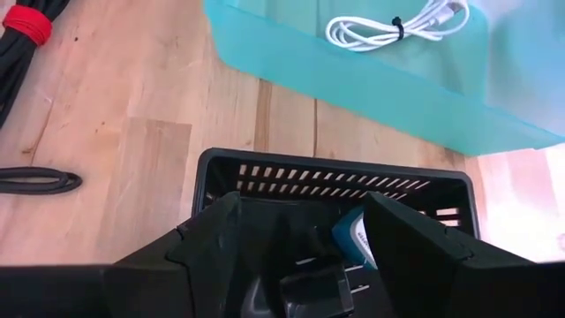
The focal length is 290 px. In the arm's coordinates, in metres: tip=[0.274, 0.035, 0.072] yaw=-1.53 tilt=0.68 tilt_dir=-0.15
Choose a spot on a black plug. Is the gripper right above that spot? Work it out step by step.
Black plug: pixel (319, 291)
Going straight down, the gripper lands at: (277, 224)
Offset right in the picture ≈ 0.018 m
Offset up in the picture ≈ -0.038 m
Picture right, in the arm's axes = (cos(yaw), sin(yaw)) = (cos(-1.53), sin(-1.53)) = (0.041, -0.999)
Picture up, in the arm's axes = (-sin(yaw), cos(yaw)) = (0.999, 0.041)
Move = offset right × picture right + offset up × picture up = 0.018 × (0.041, -0.999) + (-0.038) × (0.999, 0.041) = (-0.037, -0.020) m
Goal = tip + move = (0.274, 0.035) + (-0.037, -0.020) = (0.237, 0.015) m
Distance to move = √((-0.037)² + (-0.020)²) = 0.042 m
Lined up (within 0.02 m)? 0.042 ≥ 0.02, so no
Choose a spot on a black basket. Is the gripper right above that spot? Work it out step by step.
Black basket: pixel (335, 180)
Going straight down, the gripper lands at: (277, 224)
Offset right in the picture ≈ 0.029 m
Offset up in the picture ≈ 0.022 m
Picture right, in the arm's axes = (cos(yaw), sin(yaw)) = (cos(-1.53), sin(-1.53)) = (0.041, -0.999)
Picture up, in the arm's axes = (-sin(yaw), cos(yaw)) = (0.999, 0.041)
Move = offset right × picture right + offset up × picture up = 0.029 × (0.041, -0.999) + 0.022 × (0.999, 0.041) = (0.023, -0.028) m
Goal = tip + move = (0.274, 0.035) + (0.023, -0.028) = (0.297, 0.007) m
Distance to move = √(0.023² + (-0.028)²) = 0.036 m
Lined up (within 0.02 m)? 0.036 ≥ 0.02, so no
